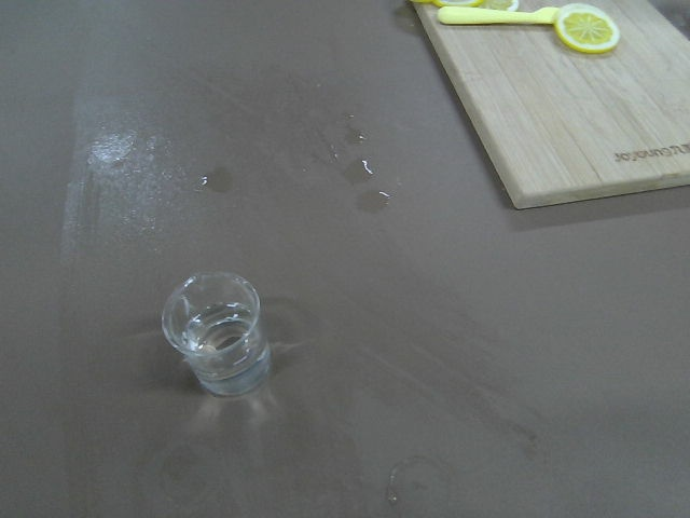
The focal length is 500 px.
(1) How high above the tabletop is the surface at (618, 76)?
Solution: About 1.7 cm
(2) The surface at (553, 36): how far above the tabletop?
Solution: About 1.8 cm
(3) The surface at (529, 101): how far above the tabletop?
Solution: About 1.6 cm
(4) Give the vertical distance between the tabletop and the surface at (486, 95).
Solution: About 1.6 cm
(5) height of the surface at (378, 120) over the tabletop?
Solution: About 0.0 cm
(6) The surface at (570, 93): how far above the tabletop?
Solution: About 1.7 cm
